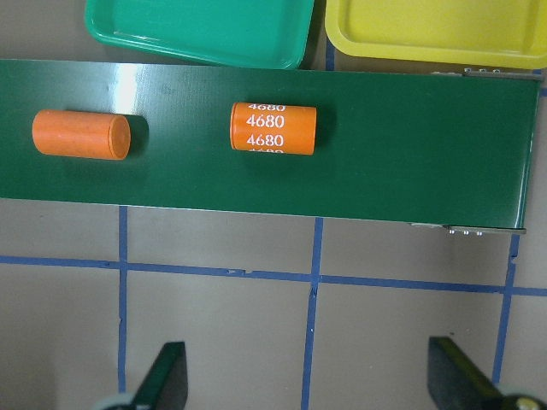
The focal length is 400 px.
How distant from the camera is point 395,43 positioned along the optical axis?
1.497 ft

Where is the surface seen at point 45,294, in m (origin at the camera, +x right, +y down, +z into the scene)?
(-0.302, 0.117, 0.521)

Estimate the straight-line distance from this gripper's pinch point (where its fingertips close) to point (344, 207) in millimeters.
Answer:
264

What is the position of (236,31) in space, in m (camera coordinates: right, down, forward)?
(-0.045, -0.203, 0.463)

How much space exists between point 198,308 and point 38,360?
0.24 meters

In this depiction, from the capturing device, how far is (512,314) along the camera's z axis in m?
0.49

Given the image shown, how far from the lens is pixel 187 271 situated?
506mm

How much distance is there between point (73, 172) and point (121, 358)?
0.851 ft

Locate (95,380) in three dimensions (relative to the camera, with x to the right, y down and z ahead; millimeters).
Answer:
(-243, 237, 534)

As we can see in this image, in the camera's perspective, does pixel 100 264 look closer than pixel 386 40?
No

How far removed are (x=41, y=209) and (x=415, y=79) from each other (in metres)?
0.47

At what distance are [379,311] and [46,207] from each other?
442mm

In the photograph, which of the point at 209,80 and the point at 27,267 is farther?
the point at 27,267

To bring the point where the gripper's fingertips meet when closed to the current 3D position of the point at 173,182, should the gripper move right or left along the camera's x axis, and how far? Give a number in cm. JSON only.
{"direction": "left", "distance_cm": 11.9}

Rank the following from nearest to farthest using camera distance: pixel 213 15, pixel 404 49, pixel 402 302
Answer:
1. pixel 404 49
2. pixel 213 15
3. pixel 402 302

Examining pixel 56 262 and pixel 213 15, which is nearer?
pixel 213 15

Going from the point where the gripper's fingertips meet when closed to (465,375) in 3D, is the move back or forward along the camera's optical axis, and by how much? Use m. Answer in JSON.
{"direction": "back", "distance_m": 0.043}

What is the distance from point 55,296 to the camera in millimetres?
521

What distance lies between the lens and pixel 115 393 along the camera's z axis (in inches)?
21.06

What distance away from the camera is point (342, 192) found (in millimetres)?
411

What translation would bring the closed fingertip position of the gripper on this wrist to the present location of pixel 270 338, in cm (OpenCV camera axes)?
(-1.8, 11.5, 35.3)

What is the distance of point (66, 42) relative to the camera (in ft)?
1.57

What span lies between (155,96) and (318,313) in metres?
0.32

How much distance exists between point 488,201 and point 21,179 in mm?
492

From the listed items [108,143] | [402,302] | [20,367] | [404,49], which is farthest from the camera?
[20,367]

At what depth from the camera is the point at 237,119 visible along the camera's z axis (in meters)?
0.38

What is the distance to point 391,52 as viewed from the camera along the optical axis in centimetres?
43.2
